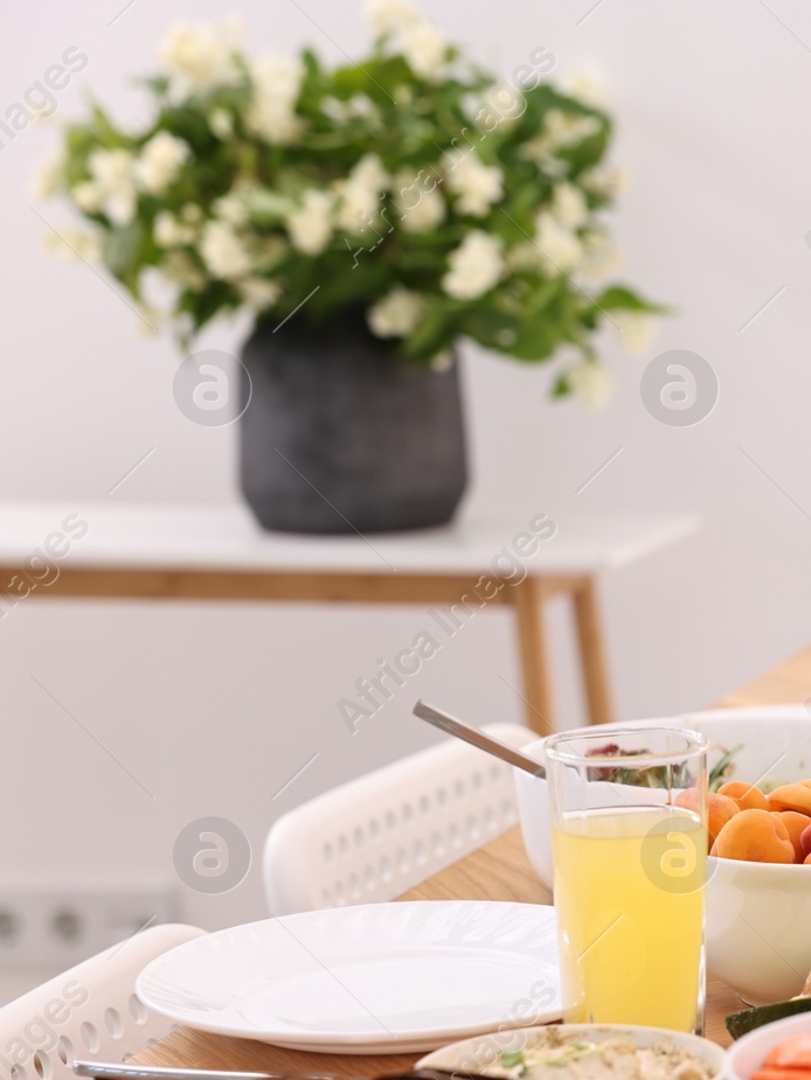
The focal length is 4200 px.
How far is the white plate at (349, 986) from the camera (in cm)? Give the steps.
Edges: (136, 981), (558, 981)
Actual span ≈ 17.9 cm
Span in the image = 558 - 136 = 422 px
Distance from the camera = focal length × actual span / span in the image = 4200 × 17.9 / 422 = 178.2 cm
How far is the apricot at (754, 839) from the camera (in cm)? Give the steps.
Edges: (711, 849), (797, 857)
Actual span ≈ 3.6 cm
Span in the image = √((797 - 711)² + (857 - 849)²) = 86 px
Distance from the camera = focal length × actual span / span in the image = 4200 × 3.6 / 86 = 175.8 cm
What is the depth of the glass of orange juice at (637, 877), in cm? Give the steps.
Edges: (625, 724), (631, 1023)
Actual span ≈ 12.2 cm
Span in the image = √((631 - 625)² + (1023 - 724)²) = 299 px
Distance from the camera = focal length × actual span / span in the image = 4200 × 12.2 / 299 = 171.4 cm
